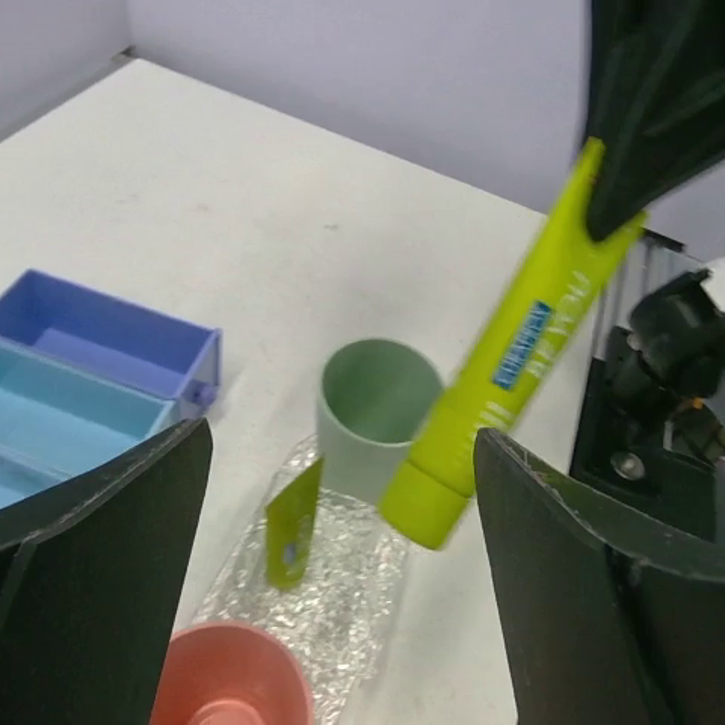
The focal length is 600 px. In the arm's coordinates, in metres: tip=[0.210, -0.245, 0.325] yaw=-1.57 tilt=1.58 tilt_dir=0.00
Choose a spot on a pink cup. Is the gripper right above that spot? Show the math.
Pink cup: pixel (230, 672)
Going straight down, the gripper lands at: (287, 639)
Offset right in the picture ≈ -0.027 m
Offset up in the picture ≈ -0.003 m
Picture right, in the arm's axes = (cos(yaw), sin(yaw)) = (cos(-1.57), sin(-1.57)) = (0.001, -1.000)
Picture up, in the arm's axes = (-sin(yaw), cos(yaw)) = (1.000, 0.001)
Move = offset right × picture right + offset up × picture up = -0.027 × (0.001, -1.000) + (-0.003) × (1.000, 0.001) = (-0.003, 0.027) m
New position = tip + move = (0.210, -0.245) + (-0.003, 0.027) = (0.207, -0.218) m
Distance to move = √((-0.003)² + 0.027²) = 0.027 m
Lined up (within 0.02 m)? 0.027 ≥ 0.02, so no
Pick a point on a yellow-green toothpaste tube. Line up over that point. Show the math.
Yellow-green toothpaste tube: pixel (565, 271)
Going straight down, the gripper lands at: (287, 639)
Offset right in the picture ≈ 0.075 m
Offset up in the picture ≈ 0.075 m
Picture right, in the arm's axes = (cos(yaw), sin(yaw)) = (cos(-1.57), sin(-1.57)) = (0.001, -1.000)
Picture up, in the arm's axes = (-sin(yaw), cos(yaw)) = (1.000, 0.001)
Move = offset right × picture right + offset up × picture up = 0.075 × (0.001, -1.000) + 0.075 × (1.000, 0.001) = (0.075, -0.075) m
New position = tip + move = (0.210, -0.245) + (0.075, -0.075) = (0.285, -0.320) m
Distance to move = √(0.075² + (-0.075)²) = 0.106 m
Lined up before moving (within 0.02 m)? 0.106 ≥ 0.02, so no
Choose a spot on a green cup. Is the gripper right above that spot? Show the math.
Green cup: pixel (381, 388)
Going straight down, the gripper lands at: (287, 639)
Offset right in the picture ≈ 0.055 m
Offset up in the picture ≈ 0.191 m
Picture right, in the arm's axes = (cos(yaw), sin(yaw)) = (cos(-1.57), sin(-1.57)) = (0.001, -1.000)
Picture up, in the arm's axes = (-sin(yaw), cos(yaw)) = (1.000, 0.001)
Move = offset right × picture right + offset up × picture up = 0.055 × (0.001, -1.000) + 0.191 × (1.000, 0.001) = (0.191, -0.055) m
New position = tip + move = (0.210, -0.245) + (0.191, -0.055) = (0.401, -0.300) m
Distance to move = √(0.191² + (-0.055)²) = 0.199 m
Lined up (within 0.02 m)? 0.199 ≥ 0.02, so no
